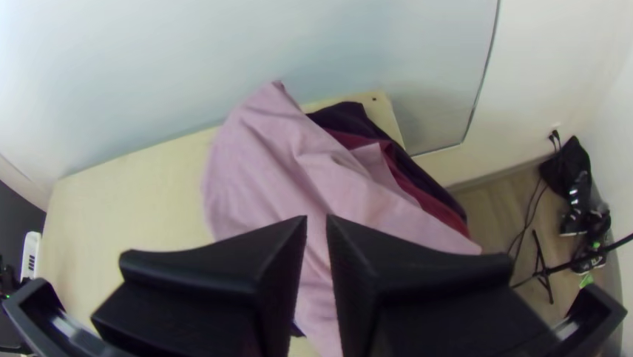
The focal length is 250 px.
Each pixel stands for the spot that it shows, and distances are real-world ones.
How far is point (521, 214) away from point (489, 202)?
207mm

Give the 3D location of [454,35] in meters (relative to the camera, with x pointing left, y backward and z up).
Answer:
(-0.267, -0.378, 0.269)

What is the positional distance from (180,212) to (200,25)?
12.30 inches

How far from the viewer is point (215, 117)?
1.683 ft

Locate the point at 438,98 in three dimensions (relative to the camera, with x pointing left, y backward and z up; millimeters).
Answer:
(-293, -535, 186)

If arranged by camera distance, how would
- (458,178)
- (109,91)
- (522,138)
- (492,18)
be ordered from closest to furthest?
(492,18)
(109,91)
(522,138)
(458,178)

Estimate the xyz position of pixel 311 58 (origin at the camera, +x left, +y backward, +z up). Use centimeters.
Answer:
(0.9, -41.6, 21.3)

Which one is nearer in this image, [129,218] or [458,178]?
[129,218]

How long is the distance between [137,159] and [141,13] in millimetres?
332

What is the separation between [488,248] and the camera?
38.14 inches

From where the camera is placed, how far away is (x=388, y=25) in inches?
14.35

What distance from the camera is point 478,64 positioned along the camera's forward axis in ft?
1.450

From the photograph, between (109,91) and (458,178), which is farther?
(458,178)

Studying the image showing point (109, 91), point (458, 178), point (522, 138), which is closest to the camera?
point (109, 91)

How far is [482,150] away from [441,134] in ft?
0.895

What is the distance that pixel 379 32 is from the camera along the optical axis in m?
0.376

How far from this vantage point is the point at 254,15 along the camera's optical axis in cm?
32.9

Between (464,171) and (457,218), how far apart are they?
2.597 ft

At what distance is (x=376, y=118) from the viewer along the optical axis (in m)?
0.375

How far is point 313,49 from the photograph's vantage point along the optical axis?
40.1cm

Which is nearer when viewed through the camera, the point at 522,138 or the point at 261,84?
the point at 261,84

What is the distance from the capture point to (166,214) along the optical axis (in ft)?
1.277

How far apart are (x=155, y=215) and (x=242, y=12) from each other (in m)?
0.381
